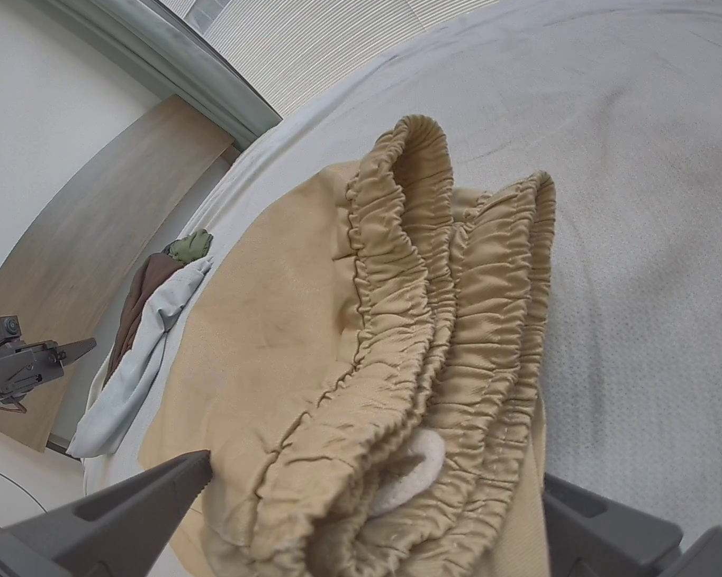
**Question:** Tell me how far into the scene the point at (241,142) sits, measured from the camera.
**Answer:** Approx. 120.5 cm.

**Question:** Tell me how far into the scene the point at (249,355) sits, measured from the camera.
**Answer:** Approx. 15.4 cm.

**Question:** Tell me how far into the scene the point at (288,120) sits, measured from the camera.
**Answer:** Approx. 96.5 cm.

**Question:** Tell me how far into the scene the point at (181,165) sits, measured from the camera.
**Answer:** Approx. 97.8 cm.

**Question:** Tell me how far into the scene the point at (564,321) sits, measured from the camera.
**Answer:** Approx. 8.2 cm.

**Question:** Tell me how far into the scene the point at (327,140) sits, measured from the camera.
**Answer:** Approx. 38.4 cm.

